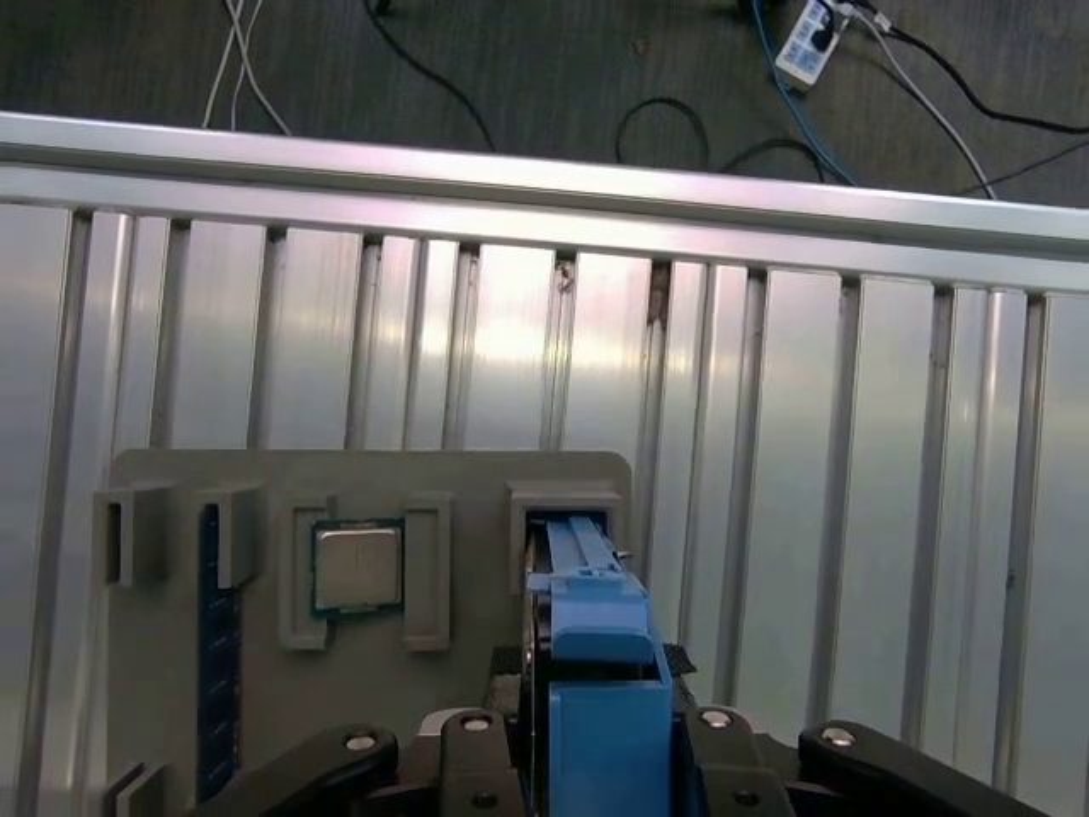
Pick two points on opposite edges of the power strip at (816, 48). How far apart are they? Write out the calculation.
Actual size ≈ 7.4 cm
Edge pixels: (791, 34), (830, 56)
Size in the image = √((830 − 791)² + (56 − 34)²) = 45 px
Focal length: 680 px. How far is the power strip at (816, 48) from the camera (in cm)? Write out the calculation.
Depth = focal length × actual size / size in the image = 680 × 7.4 / 45 = 111.8 cm
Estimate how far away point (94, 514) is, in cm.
24.4
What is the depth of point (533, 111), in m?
1.123
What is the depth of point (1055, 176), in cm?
115.4
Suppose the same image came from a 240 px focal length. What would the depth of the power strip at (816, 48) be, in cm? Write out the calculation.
Depth = focal length × actual size / size in the image = 240 × 7.4 / 45 = 39.5 cm
